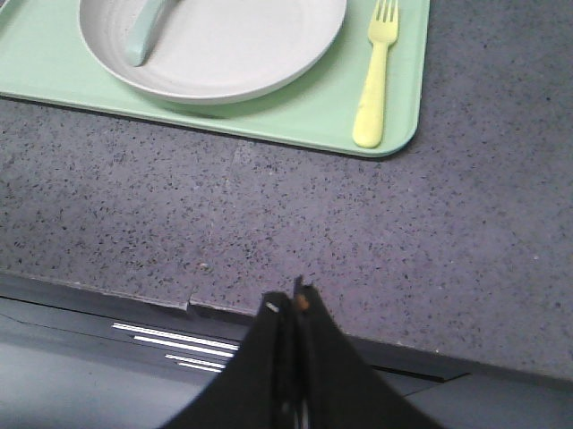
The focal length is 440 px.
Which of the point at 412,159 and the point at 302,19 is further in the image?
the point at 302,19

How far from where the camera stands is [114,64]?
358 mm

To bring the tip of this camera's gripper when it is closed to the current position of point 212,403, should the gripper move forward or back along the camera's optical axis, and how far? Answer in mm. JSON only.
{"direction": "back", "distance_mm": 49}

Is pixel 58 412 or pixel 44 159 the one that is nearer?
pixel 44 159

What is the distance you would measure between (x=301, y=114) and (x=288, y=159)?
0.041 meters

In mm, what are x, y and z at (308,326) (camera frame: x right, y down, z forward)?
(5, 25, 92)

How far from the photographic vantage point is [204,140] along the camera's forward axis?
344 millimetres

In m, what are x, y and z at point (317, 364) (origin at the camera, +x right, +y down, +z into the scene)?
(0.006, 0.028, 0.078)

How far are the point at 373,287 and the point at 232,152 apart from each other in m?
0.145

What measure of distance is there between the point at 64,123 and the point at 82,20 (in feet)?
0.285

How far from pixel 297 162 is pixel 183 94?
10.8 cm

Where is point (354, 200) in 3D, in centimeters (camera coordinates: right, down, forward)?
(5.1, -0.2, 31.6)

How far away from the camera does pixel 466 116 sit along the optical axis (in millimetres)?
349

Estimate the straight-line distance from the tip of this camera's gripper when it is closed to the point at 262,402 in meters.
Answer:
0.050

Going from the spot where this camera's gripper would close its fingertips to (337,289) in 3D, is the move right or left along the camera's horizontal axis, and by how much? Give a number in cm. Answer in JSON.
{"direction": "right", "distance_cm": 3.2}

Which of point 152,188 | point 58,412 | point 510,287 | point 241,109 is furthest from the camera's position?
point 58,412

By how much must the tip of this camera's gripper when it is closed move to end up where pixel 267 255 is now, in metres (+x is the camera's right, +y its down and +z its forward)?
(-0.014, 0.003, 0.182)

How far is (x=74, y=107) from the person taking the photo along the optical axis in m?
0.361

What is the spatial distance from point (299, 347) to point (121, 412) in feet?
3.822

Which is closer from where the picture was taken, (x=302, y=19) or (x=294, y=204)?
(x=294, y=204)

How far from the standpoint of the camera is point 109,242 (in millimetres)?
306

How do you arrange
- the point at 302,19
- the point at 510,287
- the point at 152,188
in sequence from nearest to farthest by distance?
the point at 510,287 → the point at 152,188 → the point at 302,19

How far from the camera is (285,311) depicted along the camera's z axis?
0.099m

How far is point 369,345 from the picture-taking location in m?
0.280

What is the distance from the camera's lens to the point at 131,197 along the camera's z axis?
0.322 m

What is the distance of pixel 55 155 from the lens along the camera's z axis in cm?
34.0

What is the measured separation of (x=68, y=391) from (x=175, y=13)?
1036 mm
